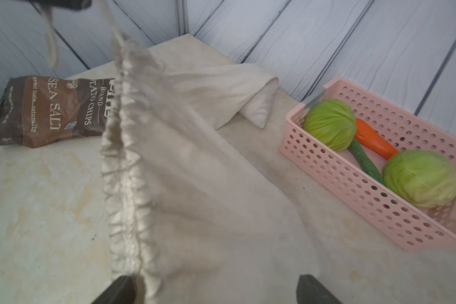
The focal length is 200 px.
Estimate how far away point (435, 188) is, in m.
0.293
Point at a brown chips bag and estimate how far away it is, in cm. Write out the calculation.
Position in the image: (49, 111)
Edge pixels: (51, 142), (53, 77)
Size in pixels = sqrt((53 - 51)**2 + (142 - 77)**2) = 65 px
Real size ~ 13.7 cm
Distance from the camera = focal length * real size / size in pixels = 200 * 13.7 / 65 = 42.2 cm
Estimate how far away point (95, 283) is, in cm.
27.1
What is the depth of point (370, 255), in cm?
30.5
